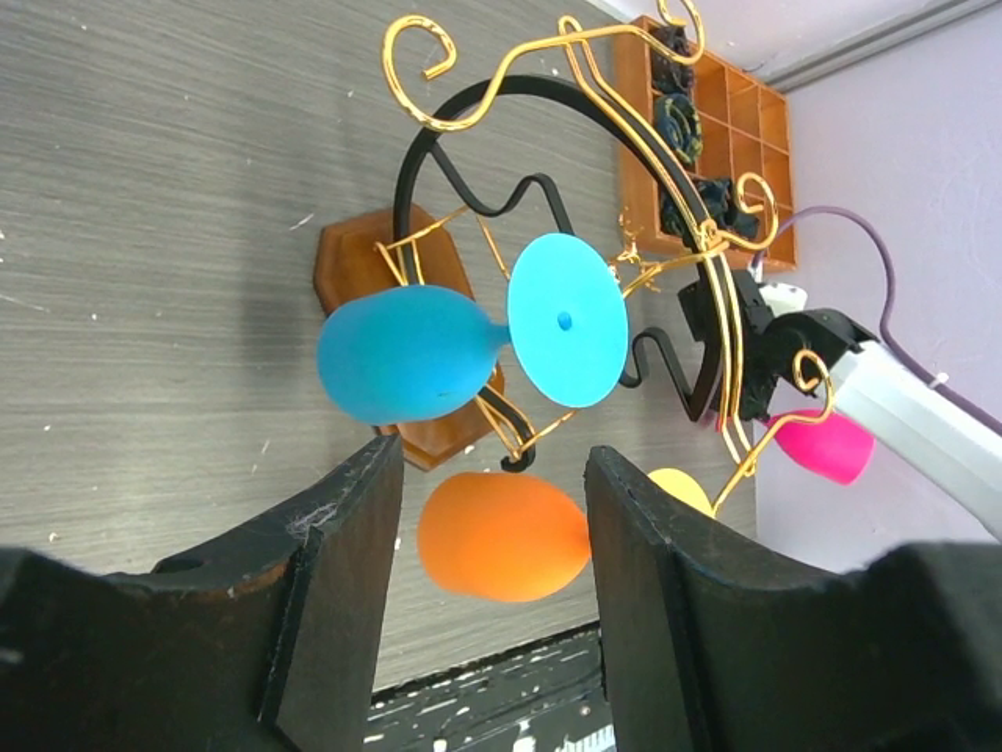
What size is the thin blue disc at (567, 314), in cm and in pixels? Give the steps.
Real size ≈ 7.3 cm
Opposite edges: (567, 235), (567, 406)
Size in pixels = 406 − 235 = 171 px
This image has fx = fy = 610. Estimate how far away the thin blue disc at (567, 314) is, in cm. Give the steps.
Distance = focal length × real size ÷ size in pixels = 610 × 7.3 ÷ 171 = 26.0 cm
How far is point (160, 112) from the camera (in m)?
0.414
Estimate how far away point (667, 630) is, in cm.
7.6
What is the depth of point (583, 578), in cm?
64.3
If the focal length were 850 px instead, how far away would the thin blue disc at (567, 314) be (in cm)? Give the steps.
Distance = focal length × real size ÷ size in pixels = 850 × 7.3 ÷ 171 = 36.3 cm
